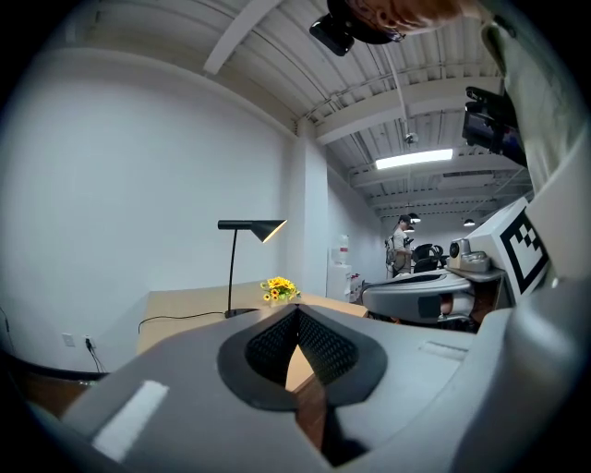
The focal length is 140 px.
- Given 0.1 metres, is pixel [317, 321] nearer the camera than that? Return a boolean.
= true
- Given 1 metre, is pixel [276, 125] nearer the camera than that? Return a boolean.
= false
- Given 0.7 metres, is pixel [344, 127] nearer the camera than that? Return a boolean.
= false
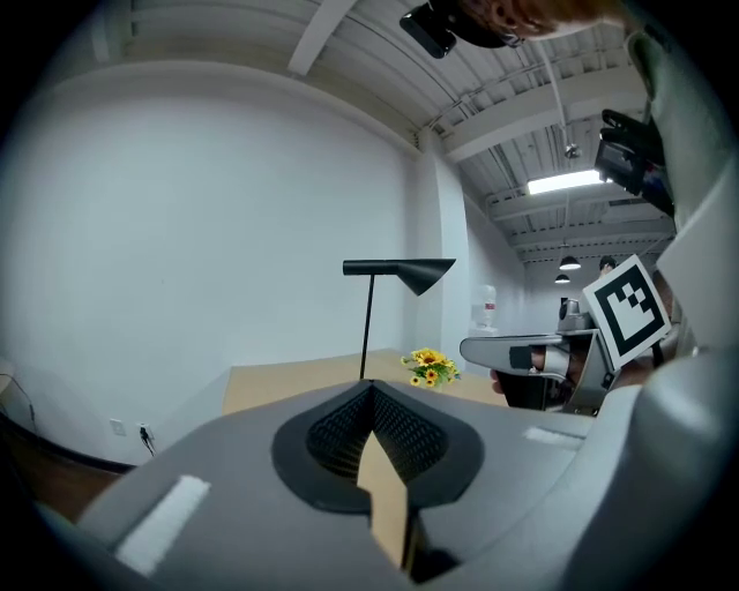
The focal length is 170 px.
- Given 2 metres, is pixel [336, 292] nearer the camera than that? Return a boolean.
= true
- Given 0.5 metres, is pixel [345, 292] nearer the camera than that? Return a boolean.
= false
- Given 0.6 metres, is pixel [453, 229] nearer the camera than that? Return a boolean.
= false
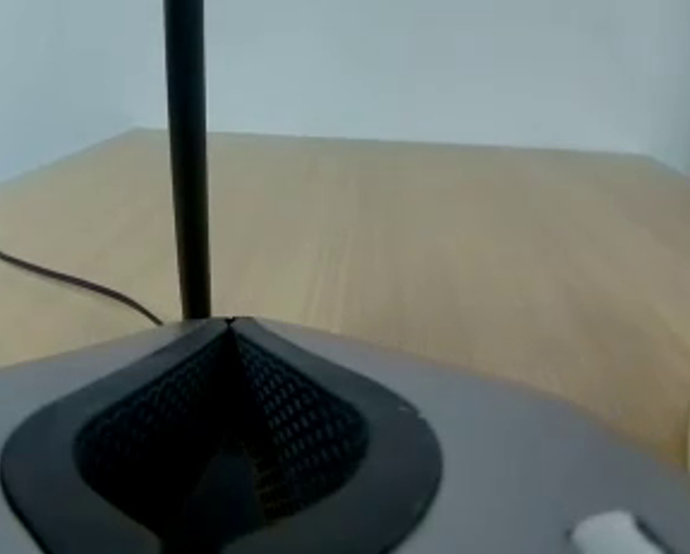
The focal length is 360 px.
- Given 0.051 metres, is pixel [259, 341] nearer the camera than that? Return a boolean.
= false
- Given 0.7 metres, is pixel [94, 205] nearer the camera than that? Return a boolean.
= true
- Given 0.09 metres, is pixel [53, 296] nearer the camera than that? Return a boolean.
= false
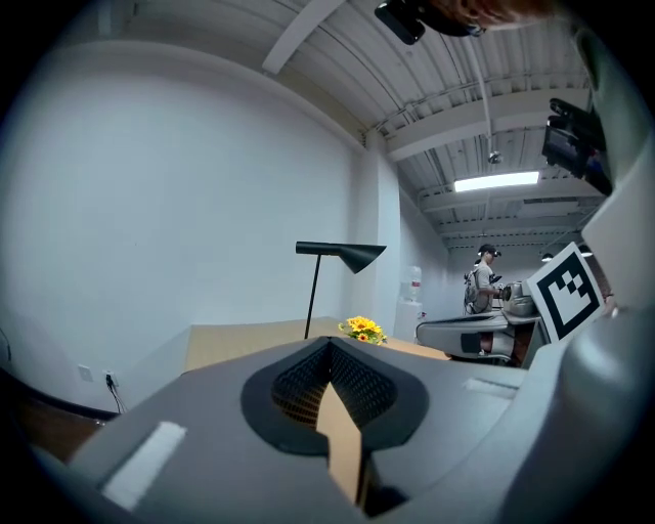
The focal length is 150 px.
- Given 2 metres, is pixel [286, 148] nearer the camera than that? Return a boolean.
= true
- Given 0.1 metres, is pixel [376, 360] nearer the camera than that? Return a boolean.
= true
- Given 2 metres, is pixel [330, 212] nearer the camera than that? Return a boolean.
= true
